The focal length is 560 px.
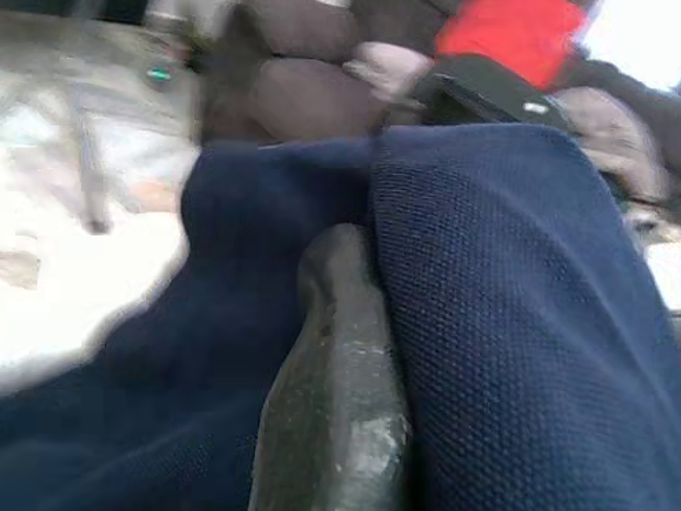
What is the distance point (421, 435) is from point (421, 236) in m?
0.024

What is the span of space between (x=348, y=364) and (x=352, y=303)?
0.010m

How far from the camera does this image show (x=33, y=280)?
108.1cm

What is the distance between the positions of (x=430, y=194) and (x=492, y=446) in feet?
0.113

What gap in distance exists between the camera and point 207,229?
0.114 m

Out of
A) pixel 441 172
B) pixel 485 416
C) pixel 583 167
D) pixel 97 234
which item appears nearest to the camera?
pixel 485 416

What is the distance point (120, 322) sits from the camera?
132mm

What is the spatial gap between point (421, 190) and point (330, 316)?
2.2cm

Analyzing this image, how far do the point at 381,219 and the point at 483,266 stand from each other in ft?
0.059

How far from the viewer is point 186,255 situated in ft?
0.411

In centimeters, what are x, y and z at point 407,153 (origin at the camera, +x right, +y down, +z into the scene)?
(1.0, -1.6, 8.6)

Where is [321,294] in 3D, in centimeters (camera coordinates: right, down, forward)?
(-0.2, 0.5, 7.1)

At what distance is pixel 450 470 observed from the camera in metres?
0.051

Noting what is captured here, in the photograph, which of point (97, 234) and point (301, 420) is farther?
point (97, 234)

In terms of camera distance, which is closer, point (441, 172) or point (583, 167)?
point (441, 172)

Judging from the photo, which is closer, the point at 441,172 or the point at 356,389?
the point at 356,389

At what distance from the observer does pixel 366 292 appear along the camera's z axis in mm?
69

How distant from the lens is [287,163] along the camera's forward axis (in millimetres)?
106

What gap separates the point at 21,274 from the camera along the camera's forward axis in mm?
1075

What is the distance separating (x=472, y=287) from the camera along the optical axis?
6.0 centimetres

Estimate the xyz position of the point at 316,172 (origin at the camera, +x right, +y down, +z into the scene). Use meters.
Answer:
(-0.004, -0.015, 0.102)

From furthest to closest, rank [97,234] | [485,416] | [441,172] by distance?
[97,234], [441,172], [485,416]

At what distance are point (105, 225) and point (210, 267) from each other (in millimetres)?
1287
